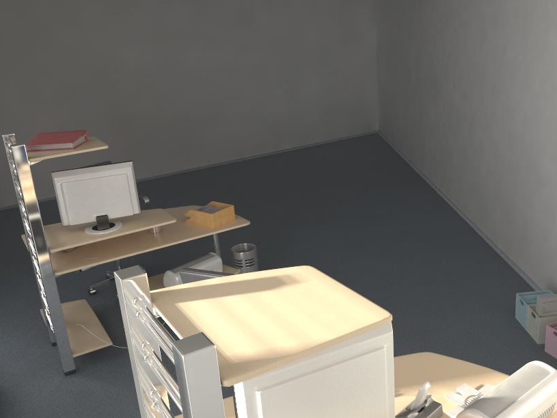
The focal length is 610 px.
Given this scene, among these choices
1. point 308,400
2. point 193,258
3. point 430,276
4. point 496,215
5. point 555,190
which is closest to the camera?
point 308,400

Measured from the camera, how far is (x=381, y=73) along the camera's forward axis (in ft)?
32.8

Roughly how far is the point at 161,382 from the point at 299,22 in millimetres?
8497

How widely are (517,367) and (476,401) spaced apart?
71.9 inches

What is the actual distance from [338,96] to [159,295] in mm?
8704

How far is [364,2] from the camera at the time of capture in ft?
32.4

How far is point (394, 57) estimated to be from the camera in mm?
8933

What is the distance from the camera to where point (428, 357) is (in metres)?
2.62

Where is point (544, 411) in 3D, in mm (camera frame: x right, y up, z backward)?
(940, -716, -2098)

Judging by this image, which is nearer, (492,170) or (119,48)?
(492,170)

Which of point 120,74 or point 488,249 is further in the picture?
point 120,74

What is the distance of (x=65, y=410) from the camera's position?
3.74m

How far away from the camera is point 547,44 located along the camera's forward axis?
4.15m

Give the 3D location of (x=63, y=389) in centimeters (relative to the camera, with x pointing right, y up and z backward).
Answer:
(-138, -116, -395)

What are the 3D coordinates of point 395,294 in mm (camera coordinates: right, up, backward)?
(929, -679, -4773)

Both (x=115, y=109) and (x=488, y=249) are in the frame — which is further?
(x=115, y=109)

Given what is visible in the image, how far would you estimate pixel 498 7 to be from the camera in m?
4.93

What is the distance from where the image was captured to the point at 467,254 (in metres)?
5.37

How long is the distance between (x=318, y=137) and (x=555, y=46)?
20.2ft

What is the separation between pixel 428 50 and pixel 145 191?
4.07 m

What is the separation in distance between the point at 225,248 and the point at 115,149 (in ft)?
10.7

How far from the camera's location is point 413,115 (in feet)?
26.4

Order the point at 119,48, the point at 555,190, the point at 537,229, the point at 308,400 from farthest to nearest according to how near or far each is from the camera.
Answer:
the point at 119,48, the point at 537,229, the point at 555,190, the point at 308,400
